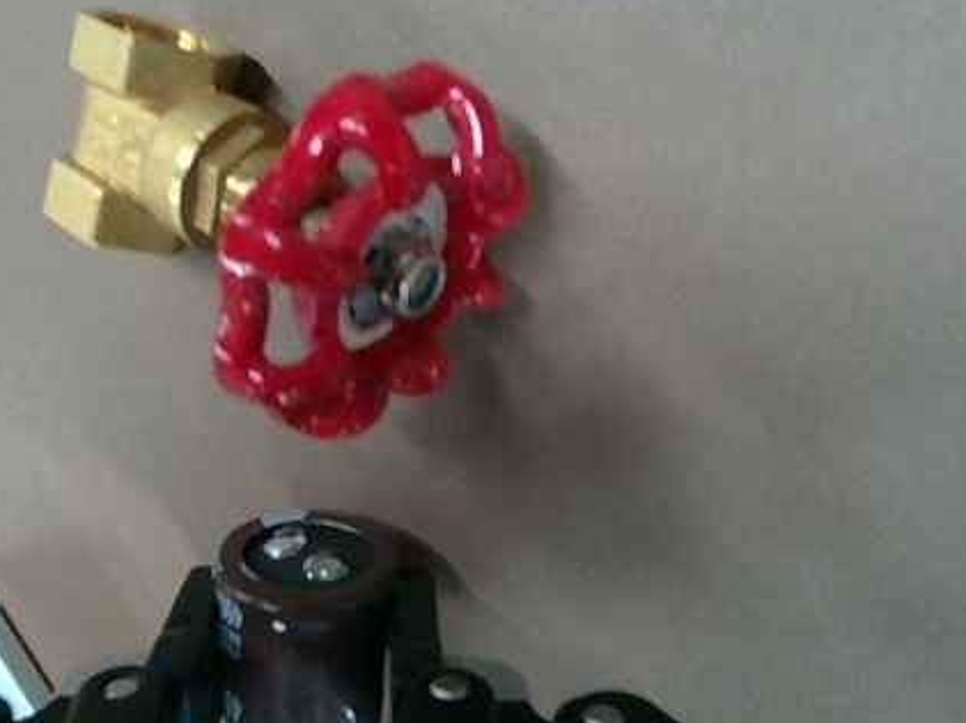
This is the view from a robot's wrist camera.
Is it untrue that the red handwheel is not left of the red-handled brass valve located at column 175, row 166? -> no
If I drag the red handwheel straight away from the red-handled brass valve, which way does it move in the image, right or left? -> right
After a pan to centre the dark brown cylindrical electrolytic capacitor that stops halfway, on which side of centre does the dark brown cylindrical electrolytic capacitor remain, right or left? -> left
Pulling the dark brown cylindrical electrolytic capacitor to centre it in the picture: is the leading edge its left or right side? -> right
